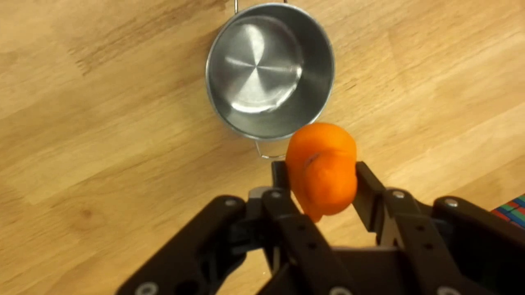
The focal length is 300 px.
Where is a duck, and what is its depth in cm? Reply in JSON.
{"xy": [322, 141], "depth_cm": 15.4}
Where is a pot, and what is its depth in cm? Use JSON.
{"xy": [318, 78], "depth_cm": 25.4}
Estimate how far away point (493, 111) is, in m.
0.361
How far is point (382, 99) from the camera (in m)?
0.322
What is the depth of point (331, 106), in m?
0.312
